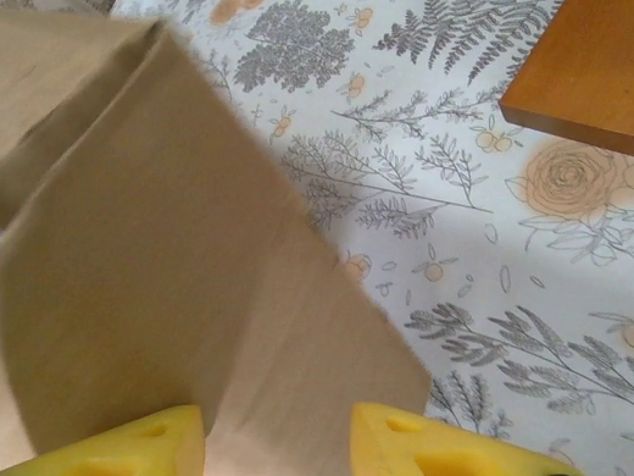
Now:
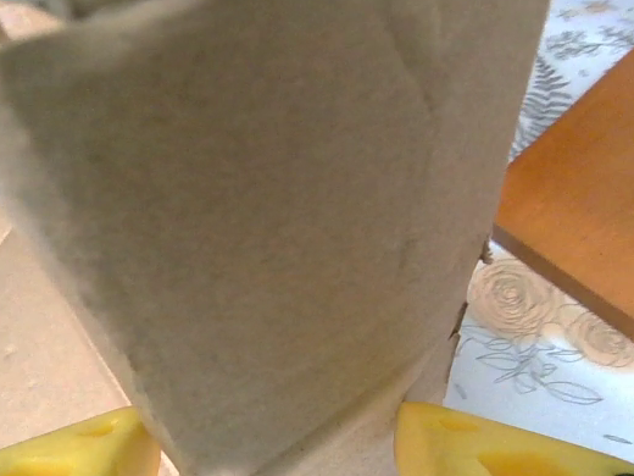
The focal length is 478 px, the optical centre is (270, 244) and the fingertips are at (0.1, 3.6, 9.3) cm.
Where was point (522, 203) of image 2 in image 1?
[554, 82]
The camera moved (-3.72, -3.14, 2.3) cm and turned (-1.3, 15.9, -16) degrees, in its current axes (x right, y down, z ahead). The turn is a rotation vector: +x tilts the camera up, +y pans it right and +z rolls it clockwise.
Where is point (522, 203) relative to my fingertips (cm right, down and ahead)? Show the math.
Same point in image 1: (554, 82)
Lens distortion: small
With the camera's turn undone = (554, 82) rotated by (1.3, -15.9, 16) degrees = (429, 148)
Disparity in x = 429 - 522 = -93 px
Pixels from centre = 429 - 270 = 159 px
Depth = (focal length * move right - pixels from centre * move ahead) / disparity = (478 * (-3.72) - 159 * 2.3) / (-93) = (-1778.16 - 365.7) / (-93) = -2143.86 / (-93) = 23.1 cm
Right of the camera = (x - centre x) * depth / focal length = (522 - 270) * 23.1 / 478 = 12.2 cm
Down from the camera = (y - centre y) * depth / focal length = (203 - 244) * 23.1 / 478 = -2.0 cm
From the fingertips = (right, down, depth) - fingertips = (12.2, -2.0, 23.1) - (0.1, 3.6, 9.3) = (12.1, -5.6, 13.8) cm
Between the fingers? no
